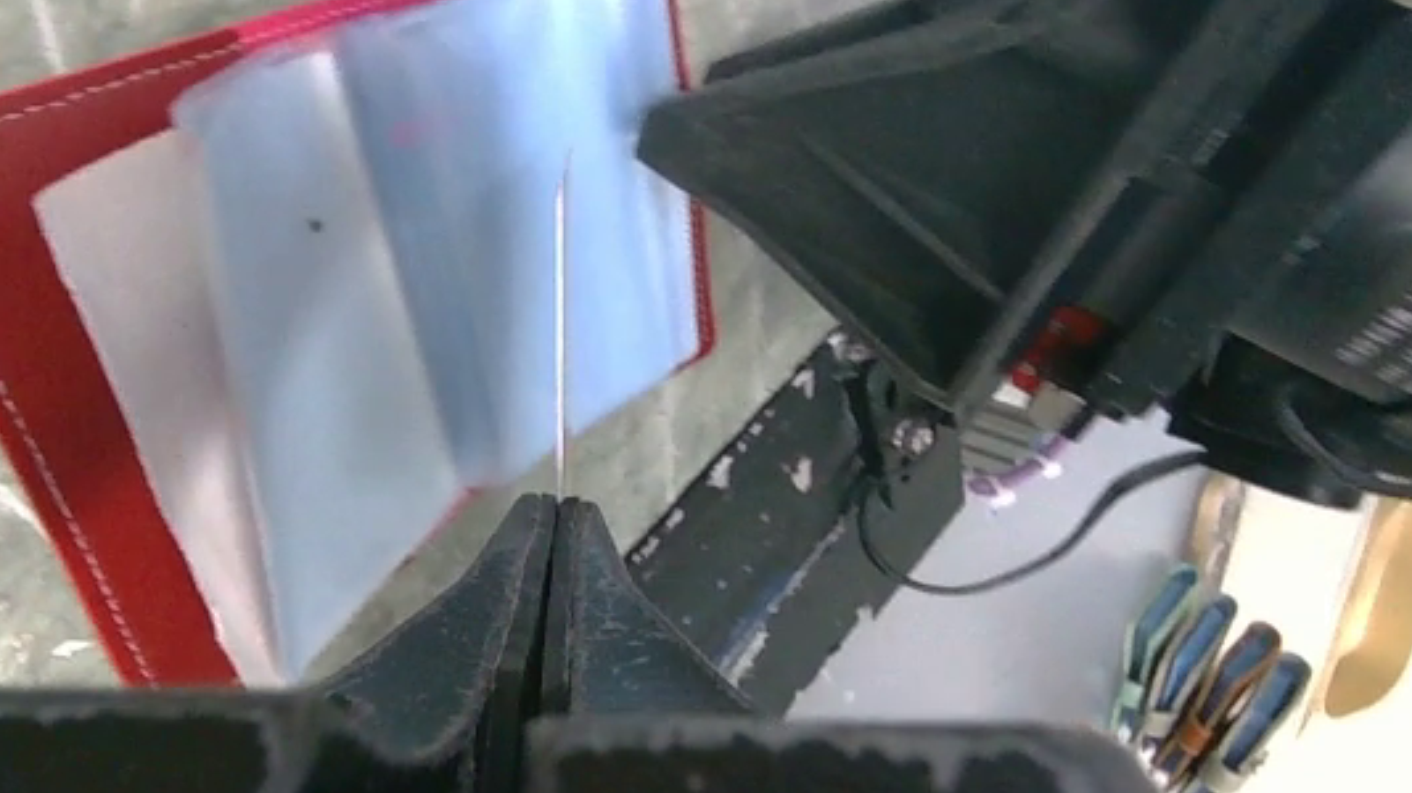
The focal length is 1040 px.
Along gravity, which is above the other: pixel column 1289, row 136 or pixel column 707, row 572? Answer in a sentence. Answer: Of pixel column 1289, row 136 and pixel column 707, row 572, pixel column 1289, row 136 is higher.
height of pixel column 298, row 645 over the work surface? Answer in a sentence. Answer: Pixel column 298, row 645 is 2.5 centimeters above the work surface.
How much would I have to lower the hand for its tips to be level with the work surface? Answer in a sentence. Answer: To bring its tips level with the work surface, the hand must descend 7.5 centimeters.
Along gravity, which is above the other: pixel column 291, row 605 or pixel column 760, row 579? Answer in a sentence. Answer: Of pixel column 291, row 605 and pixel column 760, row 579, pixel column 291, row 605 is higher.
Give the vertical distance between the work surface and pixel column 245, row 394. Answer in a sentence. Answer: Measured up from the work surface, pixel column 245, row 394 is at 1.7 centimeters.
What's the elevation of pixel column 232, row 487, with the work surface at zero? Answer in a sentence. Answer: Relative to the work surface, the height of pixel column 232, row 487 is 1.9 centimeters.
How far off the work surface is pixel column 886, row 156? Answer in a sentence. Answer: Pixel column 886, row 156 is 7.3 centimeters above the work surface.
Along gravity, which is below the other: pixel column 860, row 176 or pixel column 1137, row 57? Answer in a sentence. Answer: Of pixel column 860, row 176 and pixel column 1137, row 57, pixel column 860, row 176 is lower.
